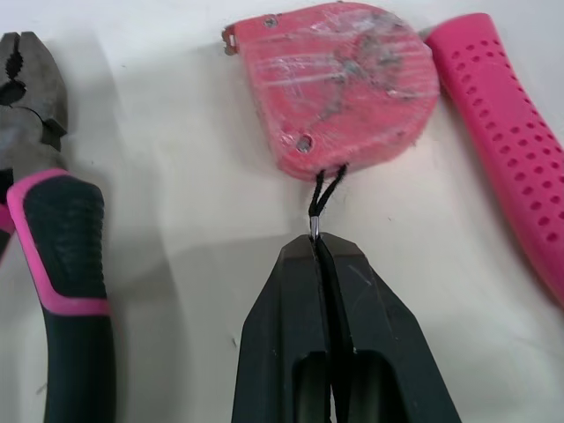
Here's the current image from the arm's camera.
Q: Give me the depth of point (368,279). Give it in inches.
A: roughly 2.7 inches
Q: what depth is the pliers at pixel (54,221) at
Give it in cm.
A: roughly 8.5 centimetres
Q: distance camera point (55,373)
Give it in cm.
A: roughly 7.6 centimetres
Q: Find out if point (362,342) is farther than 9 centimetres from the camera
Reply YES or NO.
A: NO
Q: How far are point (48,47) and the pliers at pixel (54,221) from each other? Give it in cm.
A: roughly 8.7 centimetres
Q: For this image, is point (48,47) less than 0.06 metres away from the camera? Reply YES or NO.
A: NO
